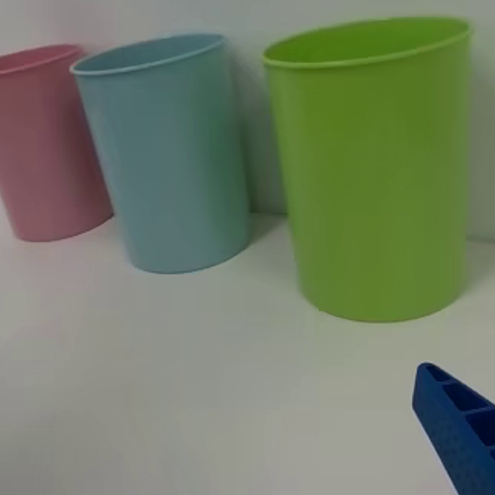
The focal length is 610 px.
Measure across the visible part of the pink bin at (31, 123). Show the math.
Physical span ≈ 25.8 cm
Opposite edges: (16, 52), (76, 234)
Span in pixels = √((76 − 16)² + (234 − 52)²) = 192 px
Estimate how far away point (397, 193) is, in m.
0.43
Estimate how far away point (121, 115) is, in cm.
54.4
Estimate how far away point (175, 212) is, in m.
0.59
